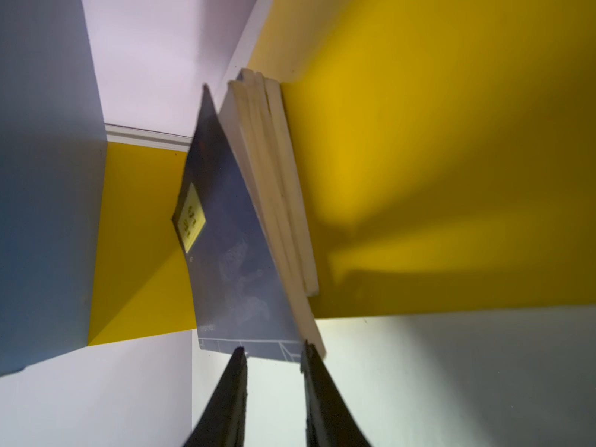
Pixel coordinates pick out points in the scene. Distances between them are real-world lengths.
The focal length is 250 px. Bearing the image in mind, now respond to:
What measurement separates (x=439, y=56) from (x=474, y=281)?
5.8 centimetres

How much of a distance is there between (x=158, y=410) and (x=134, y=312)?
0.381m

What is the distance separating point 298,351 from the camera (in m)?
0.104

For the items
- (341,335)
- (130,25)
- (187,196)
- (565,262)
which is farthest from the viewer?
(130,25)

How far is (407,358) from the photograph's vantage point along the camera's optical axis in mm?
93

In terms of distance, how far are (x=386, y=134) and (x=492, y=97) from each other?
2.8cm

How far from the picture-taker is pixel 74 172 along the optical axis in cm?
15.2

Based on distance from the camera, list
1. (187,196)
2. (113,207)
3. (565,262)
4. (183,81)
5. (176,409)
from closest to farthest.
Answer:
1. (565,262)
2. (187,196)
3. (113,207)
4. (183,81)
5. (176,409)

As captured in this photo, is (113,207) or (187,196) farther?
(113,207)

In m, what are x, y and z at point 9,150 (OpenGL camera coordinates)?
(-0.105, 0.025, -0.080)

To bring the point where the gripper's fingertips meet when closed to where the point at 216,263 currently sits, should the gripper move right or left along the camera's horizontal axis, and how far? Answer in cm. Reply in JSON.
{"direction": "left", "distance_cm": 4.9}

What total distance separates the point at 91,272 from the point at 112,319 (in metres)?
0.050

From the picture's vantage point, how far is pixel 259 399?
8.17 inches

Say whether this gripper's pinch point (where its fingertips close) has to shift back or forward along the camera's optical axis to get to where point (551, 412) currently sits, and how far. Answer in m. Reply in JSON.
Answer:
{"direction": "back", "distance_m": 0.032}

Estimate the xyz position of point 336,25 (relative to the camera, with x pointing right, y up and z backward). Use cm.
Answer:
(1.5, 7.5, -10.3)

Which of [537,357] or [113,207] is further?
[113,207]

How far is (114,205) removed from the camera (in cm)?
24.7

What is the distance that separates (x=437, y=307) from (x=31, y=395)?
65.3 centimetres

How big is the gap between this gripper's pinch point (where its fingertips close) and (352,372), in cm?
4.1

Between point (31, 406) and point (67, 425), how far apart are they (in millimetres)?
68

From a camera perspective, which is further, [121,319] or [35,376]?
[35,376]

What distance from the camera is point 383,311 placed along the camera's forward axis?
3.94 inches

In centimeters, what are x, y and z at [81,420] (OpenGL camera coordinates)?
(-39.8, -33.8, -42.4)

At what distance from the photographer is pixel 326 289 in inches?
5.01

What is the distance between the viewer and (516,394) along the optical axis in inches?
2.69

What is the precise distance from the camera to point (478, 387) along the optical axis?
2.96 inches

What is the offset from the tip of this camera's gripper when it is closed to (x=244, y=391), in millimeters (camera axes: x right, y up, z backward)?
(-9, -4, 11)
